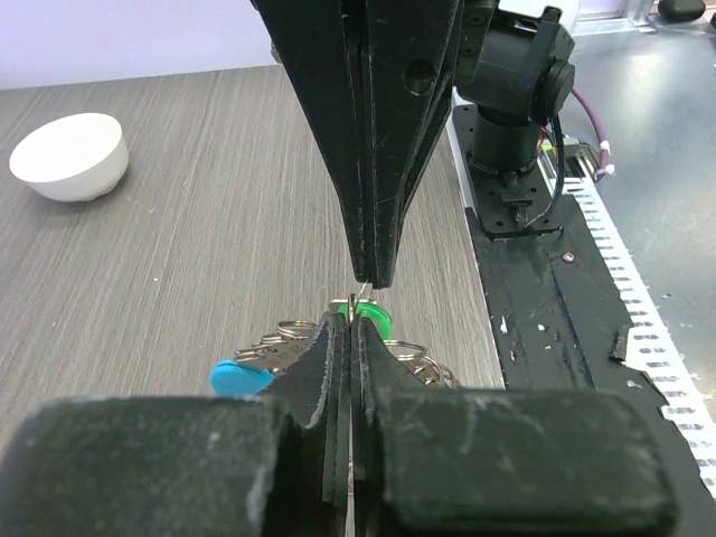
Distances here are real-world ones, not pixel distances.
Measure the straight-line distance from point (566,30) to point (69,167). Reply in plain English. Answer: The estimated distance from point (69,167) to point (566,30) is 50.0 centimetres.
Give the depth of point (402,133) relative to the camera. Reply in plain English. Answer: Seen from the camera, point (402,133) lies at a depth of 12.3 centimetres.
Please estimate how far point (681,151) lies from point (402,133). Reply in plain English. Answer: Point (681,151) and point (402,133) are 45.5 centimetres apart.
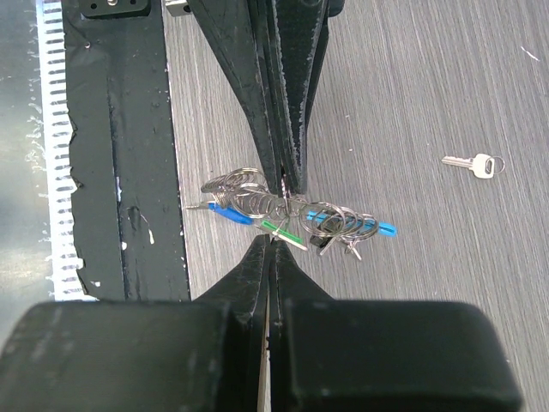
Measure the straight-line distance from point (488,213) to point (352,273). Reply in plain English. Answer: The estimated distance from point (352,273) to point (488,213) is 14.7 centimetres.
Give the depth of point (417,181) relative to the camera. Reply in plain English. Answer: Seen from the camera, point (417,181) lies at a depth of 32.9 centimetres.
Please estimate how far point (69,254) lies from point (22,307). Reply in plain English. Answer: Point (69,254) and point (22,307) are 6.5 centimetres apart.
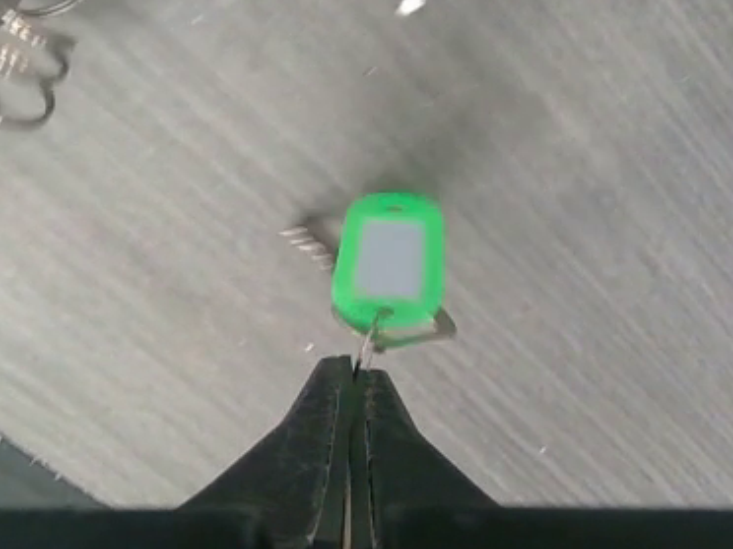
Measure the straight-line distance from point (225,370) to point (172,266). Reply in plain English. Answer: The estimated distance from point (172,266) to point (225,370) is 3.7 centimetres.
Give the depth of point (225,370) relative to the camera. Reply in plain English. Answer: Seen from the camera, point (225,370) lies at a depth of 22.1 centimetres.
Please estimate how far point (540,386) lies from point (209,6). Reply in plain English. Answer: Point (540,386) and point (209,6) are 12.9 centimetres apart.
